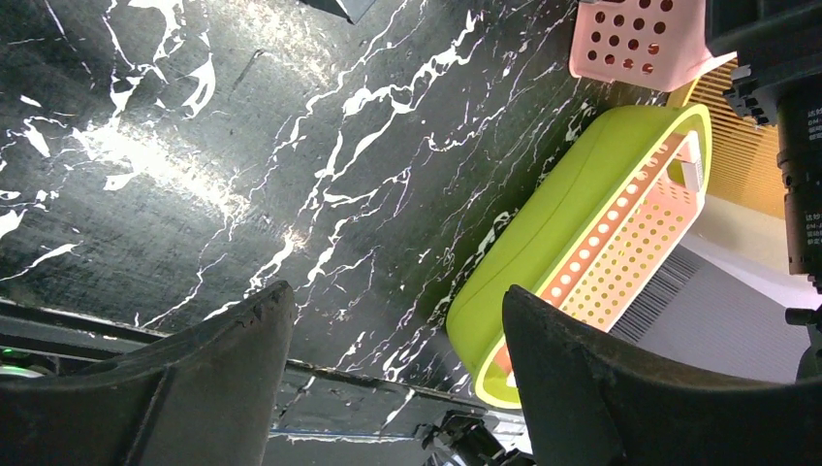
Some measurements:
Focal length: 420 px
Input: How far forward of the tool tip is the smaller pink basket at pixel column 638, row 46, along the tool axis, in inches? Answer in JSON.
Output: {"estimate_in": 9.2}
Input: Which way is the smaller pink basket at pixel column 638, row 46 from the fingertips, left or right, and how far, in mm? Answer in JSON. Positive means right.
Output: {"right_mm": 182}
